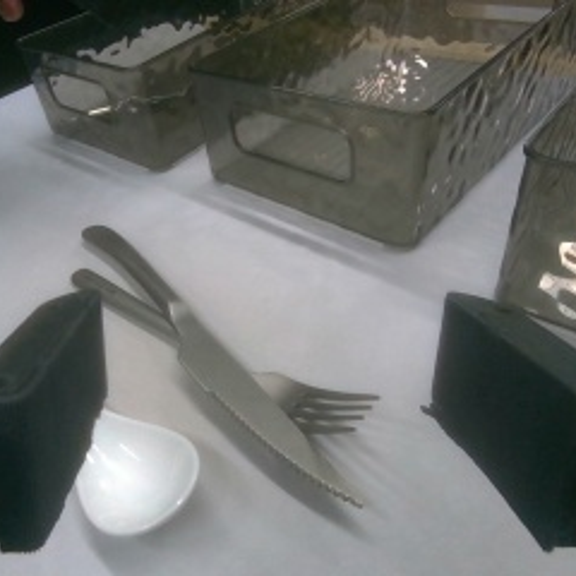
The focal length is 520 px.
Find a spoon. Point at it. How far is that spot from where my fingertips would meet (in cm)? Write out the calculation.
Where the fingertips would meet: pixel (263, 318), depth ≈ 11.2 cm
Spoon: pixel (140, 469), depth ≈ 20.5 cm
Forward = object depth - fingertip depth = 20.5 - 11.2 = 9.3 cm
Right of the fingertips ≈ -4.1 cm
Down from the fingertips ≈ 6.5 cm
Total distance = sqrt(forward^2 + right^2 + down^2) = sqrt(9.3^2 + (-4.1)^2 + 6.5^2) = 12.1 cm
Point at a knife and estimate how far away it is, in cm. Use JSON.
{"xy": [222, 378], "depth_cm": 22.2}
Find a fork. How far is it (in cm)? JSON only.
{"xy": [320, 409], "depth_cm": 21.2}
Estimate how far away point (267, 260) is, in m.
0.287
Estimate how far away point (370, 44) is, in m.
0.434
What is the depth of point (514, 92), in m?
0.291
